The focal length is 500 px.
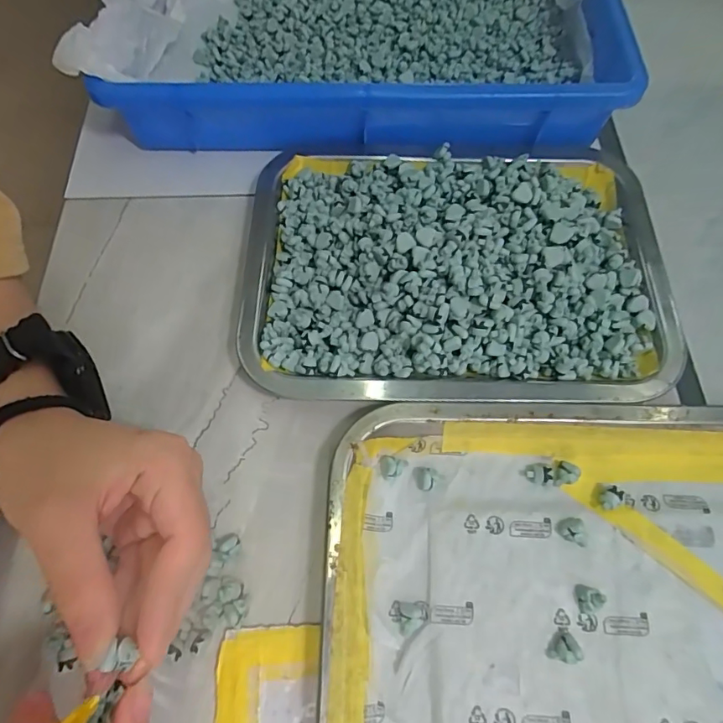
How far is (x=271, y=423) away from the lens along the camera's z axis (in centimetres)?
29.8

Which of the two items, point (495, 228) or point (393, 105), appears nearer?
point (495, 228)

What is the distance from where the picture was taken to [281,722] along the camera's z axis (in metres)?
0.235

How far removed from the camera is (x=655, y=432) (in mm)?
287

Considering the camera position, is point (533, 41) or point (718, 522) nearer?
point (718, 522)

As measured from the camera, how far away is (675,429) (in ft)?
0.940

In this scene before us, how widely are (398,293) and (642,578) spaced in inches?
7.88

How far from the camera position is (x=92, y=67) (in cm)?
32.1

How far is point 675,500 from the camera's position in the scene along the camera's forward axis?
28.2 centimetres

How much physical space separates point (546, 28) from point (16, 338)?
51.8 cm

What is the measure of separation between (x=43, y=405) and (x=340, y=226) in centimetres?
19.7

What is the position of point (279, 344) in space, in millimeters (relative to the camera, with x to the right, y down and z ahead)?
(-48, -10, 297)

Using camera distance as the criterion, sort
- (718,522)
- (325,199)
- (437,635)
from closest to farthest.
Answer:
(437,635), (718,522), (325,199)

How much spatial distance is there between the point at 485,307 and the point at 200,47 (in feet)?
1.105

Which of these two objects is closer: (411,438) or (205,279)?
(411,438)

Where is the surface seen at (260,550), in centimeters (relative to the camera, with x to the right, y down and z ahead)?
(-5.4, 10.1, 26.7)

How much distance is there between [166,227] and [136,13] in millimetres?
153

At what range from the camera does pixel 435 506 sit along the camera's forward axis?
0.275m

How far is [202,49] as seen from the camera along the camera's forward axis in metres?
0.419

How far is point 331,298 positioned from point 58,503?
0.593 ft

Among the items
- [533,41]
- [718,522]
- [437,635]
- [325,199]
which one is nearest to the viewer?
[437,635]

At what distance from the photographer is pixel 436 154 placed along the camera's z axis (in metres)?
0.364

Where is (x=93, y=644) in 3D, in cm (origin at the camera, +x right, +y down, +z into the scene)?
(-9.1, 9.6, 17.0)
